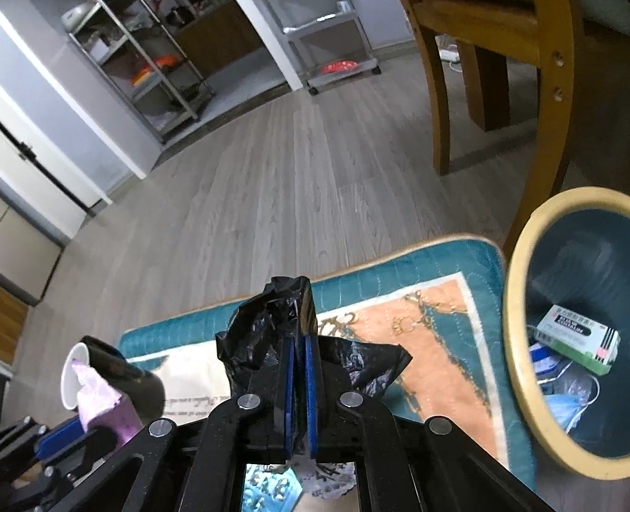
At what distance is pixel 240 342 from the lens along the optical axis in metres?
0.140

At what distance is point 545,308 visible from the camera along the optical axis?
0.327 m

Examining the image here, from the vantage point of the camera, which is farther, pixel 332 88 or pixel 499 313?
pixel 332 88

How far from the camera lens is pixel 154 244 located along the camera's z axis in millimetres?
996

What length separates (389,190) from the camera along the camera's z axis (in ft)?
2.158

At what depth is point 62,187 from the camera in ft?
6.026

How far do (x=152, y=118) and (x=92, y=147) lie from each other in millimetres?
567

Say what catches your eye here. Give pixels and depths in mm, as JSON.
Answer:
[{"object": "teal patterned rug", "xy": [416, 265], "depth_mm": 255}, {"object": "crumpled black plastic bag", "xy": [268, 330], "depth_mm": 142}]

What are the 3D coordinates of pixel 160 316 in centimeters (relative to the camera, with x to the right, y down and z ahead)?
(-45.3, 17.3, 74.1)

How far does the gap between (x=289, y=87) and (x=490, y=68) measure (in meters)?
1.155

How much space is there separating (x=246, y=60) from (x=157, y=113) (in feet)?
4.695

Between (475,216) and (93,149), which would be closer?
(475,216)

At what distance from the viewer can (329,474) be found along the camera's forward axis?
11.2 cm

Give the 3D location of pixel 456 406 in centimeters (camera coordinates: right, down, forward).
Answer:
(10.8, 11.0, 17.4)

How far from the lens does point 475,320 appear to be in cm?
20.2

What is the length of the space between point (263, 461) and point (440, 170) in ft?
2.241

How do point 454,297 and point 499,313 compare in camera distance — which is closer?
point 499,313

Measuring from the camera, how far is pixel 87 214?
2.053 metres
